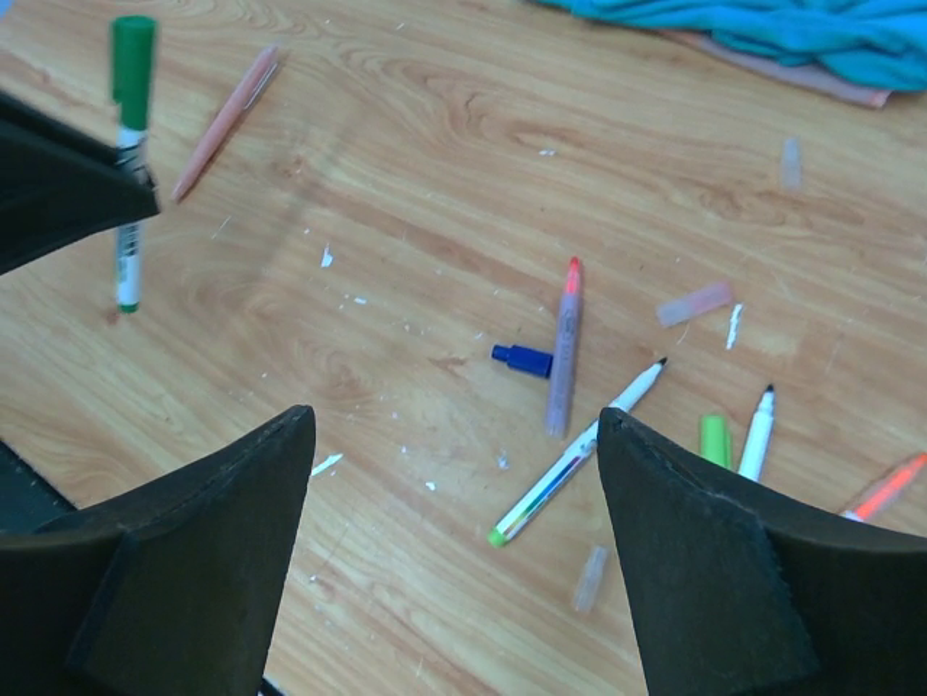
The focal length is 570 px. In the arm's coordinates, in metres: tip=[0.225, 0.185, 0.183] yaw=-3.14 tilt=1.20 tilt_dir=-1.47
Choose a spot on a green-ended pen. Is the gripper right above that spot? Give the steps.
Green-ended pen: pixel (133, 35)
Going straight down, the gripper lands at: (517, 477)
Gap right in the picture ≈ -0.108 m
Gap up in the picture ≈ 0.136 m
Picture right, in the arm's axes = (cos(yaw), sin(yaw)) = (cos(-3.14), sin(-3.14)) = (-1.000, -0.002)
Picture up, in the arm's axes = (-sin(yaw), cos(yaw)) = (0.002, -1.000)
Move = gap right · picture right + gap up · picture up = -0.108 · (-1.000, -0.002) + 0.136 · (0.002, -1.000) = (0.108, -0.136) m
New position = tip + move = (0.225, 0.185) + (0.108, -0.136) = (0.333, 0.049) m
Length of the move = √(0.108² + (-0.136)²) = 0.174 m
Lined up (within 0.02 m)? 0.174 ≥ 0.02, so no
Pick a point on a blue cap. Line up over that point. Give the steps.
Blue cap: pixel (523, 358)
Going straight down, the gripper lands at: (517, 477)
Gap right in the picture ≈ 0.006 m
Gap up in the picture ≈ 0.063 m
Picture right, in the arm's axes = (cos(yaw), sin(yaw)) = (cos(-3.14), sin(-3.14)) = (-1.000, -0.002)
Picture up, in the arm's axes = (-sin(yaw), cos(yaw)) = (0.002, -1.000)
Move = gap right · picture right + gap up · picture up = 0.006 · (-1.000, -0.002) + 0.063 · (0.002, -1.000) = (-0.006, -0.063) m
New position = tip + move = (0.225, 0.185) + (-0.006, -0.063) = (0.219, 0.122) m
Length of the move = √((-0.006)² + (-0.063)²) = 0.063 m
Lined up before moving (within 0.02 m)? 0.063 ≥ 0.02, so no
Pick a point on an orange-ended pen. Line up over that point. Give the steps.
Orange-ended pen: pixel (258, 73)
Going straight down, the gripper lands at: (517, 477)
Gap right in the picture ≈ -0.189 m
Gap up in the picture ≈ 0.302 m
Picture right, in the arm's axes = (cos(yaw), sin(yaw)) = (cos(-3.14), sin(-3.14)) = (-1.000, -0.002)
Picture up, in the arm's axes = (-sin(yaw), cos(yaw)) = (0.002, -1.000)
Move = gap right · picture right + gap up · picture up = -0.189 · (-1.000, -0.002) + 0.302 · (0.002, -1.000) = (0.190, -0.302) m
New position = tip + move = (0.225, 0.185) + (0.190, -0.302) = (0.415, -0.117) m
Length of the move = √(0.190² + (-0.302)²) = 0.357 m
Lined up before moving (within 0.02 m)? 0.357 ≥ 0.02, so no
